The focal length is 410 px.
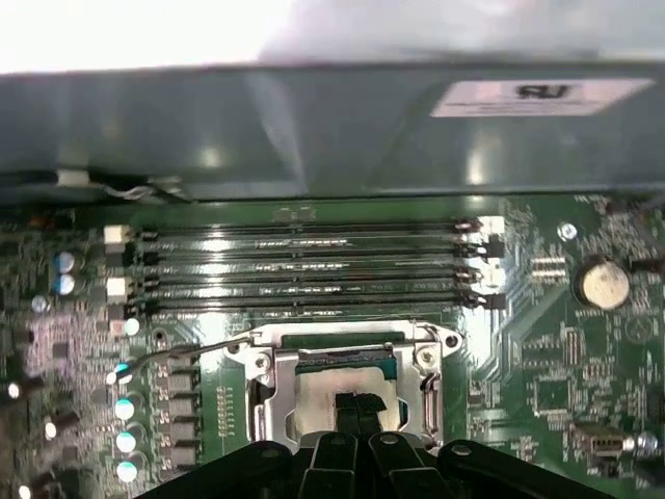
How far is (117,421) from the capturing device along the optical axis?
177mm

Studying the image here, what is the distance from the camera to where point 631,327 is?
0.595ft

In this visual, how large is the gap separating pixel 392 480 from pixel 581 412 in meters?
0.133

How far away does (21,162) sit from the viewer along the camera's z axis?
4.60 inches

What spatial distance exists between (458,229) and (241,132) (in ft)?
0.369

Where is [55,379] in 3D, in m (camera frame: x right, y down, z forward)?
(-0.119, 0.054, 0.177)

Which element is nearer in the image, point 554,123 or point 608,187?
point 554,123

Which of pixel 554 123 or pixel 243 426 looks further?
pixel 243 426

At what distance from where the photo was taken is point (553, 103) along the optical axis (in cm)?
7.1

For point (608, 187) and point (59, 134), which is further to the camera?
point (608, 187)

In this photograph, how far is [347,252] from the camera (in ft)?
0.579

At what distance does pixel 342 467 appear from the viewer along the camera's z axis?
9.7cm

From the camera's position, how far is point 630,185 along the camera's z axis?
6.74 inches

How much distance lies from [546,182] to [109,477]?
22.1 cm

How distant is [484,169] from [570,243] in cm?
7.8

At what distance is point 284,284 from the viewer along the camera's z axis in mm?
176

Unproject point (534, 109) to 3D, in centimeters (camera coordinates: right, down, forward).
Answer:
(3.7, -2.6, 7.4)
